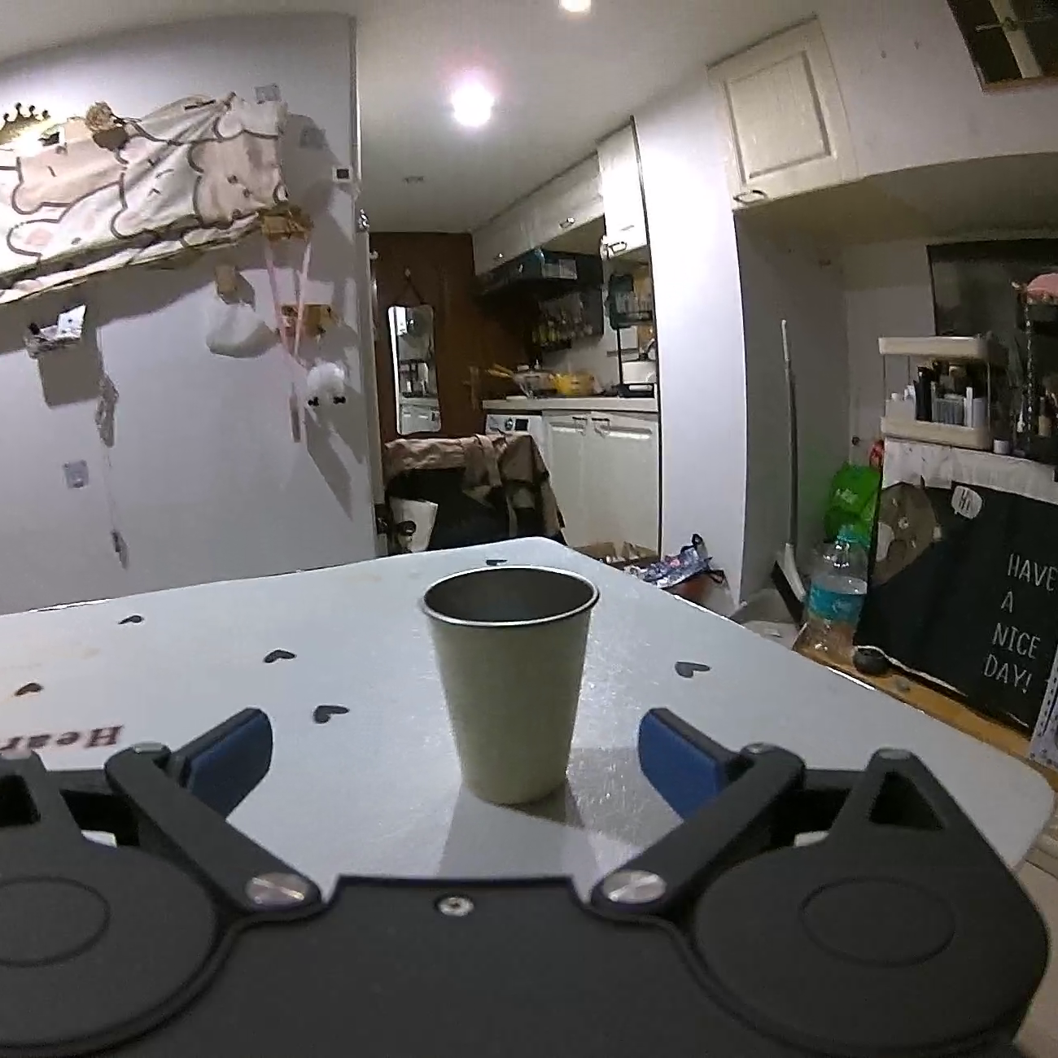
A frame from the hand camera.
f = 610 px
From the camera's point of view, is the white table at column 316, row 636 or the cream metal cup farther away?
=> the white table
